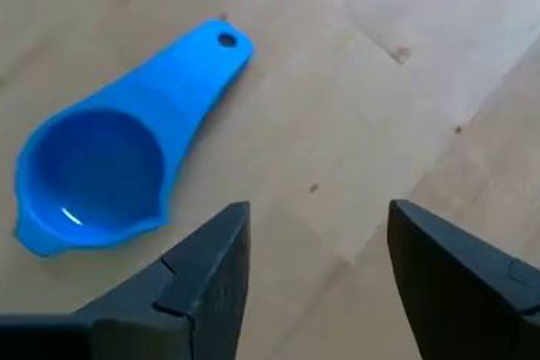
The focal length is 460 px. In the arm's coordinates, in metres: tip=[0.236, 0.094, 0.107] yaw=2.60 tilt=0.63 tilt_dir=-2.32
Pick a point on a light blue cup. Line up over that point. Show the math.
Light blue cup: pixel (119, 155)
Spot straight below the gripper: (264, 247)
Error right in the picture ≈ -0.071 m
Error up in the picture ≈ 0.042 m
Picture right, in the arm's axes = (cos(yaw), sin(yaw)) = (cos(2.60), sin(2.60)) = (-0.857, 0.516)
Picture up, in the arm's axes = (-sin(yaw), cos(yaw)) = (-0.516, -0.857)
Move = error right * picture right + error up * picture up = -0.071 * (-0.857, 0.516) + 0.042 * (-0.516, -0.857) = (0.039, -0.073) m
Goal = tip + move = (0.236, 0.094) + (0.039, -0.073) = (0.275, 0.021) m
Distance to move = sqrt(0.039^2 + (-0.073)^2) = 0.083 m
Lined up before the move (within 0.02 m)? 0.083 >= 0.02, so no
